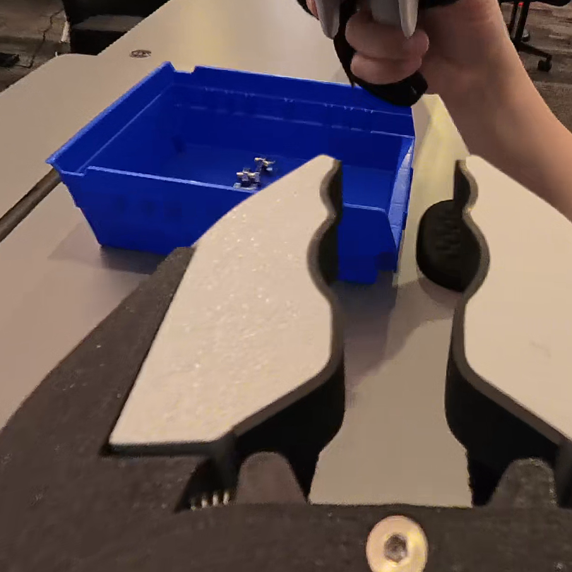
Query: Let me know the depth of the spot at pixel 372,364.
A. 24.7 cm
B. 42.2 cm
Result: B. 42.2 cm
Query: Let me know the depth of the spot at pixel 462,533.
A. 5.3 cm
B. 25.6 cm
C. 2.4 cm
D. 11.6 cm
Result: A. 5.3 cm
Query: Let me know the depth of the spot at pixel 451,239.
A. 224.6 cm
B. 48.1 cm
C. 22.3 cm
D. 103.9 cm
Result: B. 48.1 cm
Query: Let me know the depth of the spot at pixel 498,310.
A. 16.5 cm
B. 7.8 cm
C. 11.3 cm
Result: B. 7.8 cm
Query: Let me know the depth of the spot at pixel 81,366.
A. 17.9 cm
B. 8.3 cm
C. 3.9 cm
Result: B. 8.3 cm
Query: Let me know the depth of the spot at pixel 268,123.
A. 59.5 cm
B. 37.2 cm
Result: A. 59.5 cm
